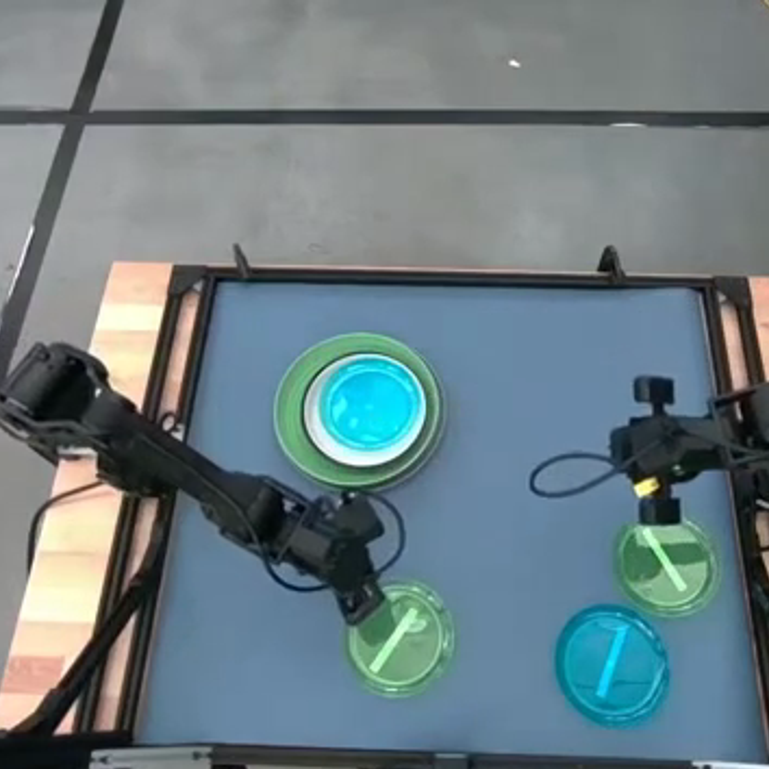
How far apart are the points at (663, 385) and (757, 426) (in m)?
0.17
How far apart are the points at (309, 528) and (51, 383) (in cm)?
30.6
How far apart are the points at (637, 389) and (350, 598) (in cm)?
43.5
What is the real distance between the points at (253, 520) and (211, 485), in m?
0.06
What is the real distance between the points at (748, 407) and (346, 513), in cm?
48.7
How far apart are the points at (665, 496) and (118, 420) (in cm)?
61.2
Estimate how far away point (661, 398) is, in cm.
84.9
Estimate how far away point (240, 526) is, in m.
0.74
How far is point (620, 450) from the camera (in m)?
0.80
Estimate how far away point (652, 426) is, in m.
0.73
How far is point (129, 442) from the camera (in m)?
0.68
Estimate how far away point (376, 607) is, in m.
0.84
